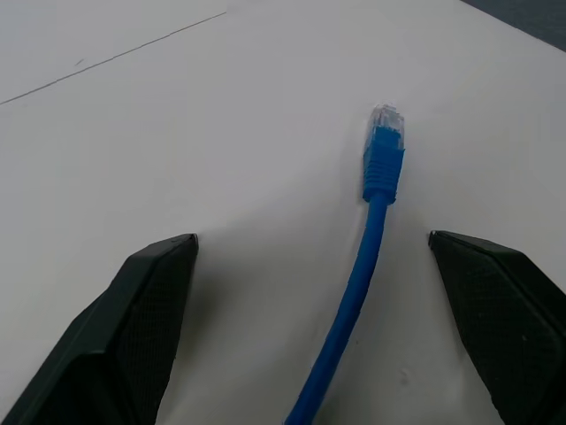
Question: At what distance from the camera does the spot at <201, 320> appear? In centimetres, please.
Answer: 9.1 cm

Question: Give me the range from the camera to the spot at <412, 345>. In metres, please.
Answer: 0.088 m

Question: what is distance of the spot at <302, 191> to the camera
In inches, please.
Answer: 4.4 in

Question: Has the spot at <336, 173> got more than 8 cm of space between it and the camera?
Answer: Yep

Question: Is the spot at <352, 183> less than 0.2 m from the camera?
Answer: Yep

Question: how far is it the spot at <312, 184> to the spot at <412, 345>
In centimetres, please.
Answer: 5.5 cm

